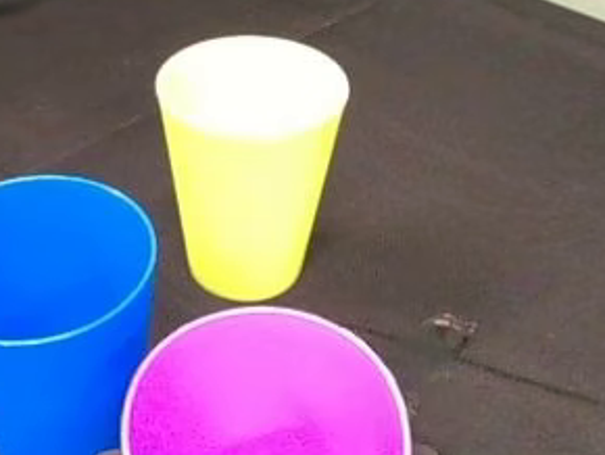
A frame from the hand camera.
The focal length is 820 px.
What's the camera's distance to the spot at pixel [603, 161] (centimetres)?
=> approx. 39.7cm
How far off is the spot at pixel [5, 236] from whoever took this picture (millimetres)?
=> approx. 229mm
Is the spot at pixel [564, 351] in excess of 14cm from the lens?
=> yes
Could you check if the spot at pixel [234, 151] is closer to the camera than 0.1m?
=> no
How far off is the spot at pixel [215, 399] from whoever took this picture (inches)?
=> approx. 7.4in
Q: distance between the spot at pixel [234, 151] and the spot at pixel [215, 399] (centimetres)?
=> approx. 8.8cm
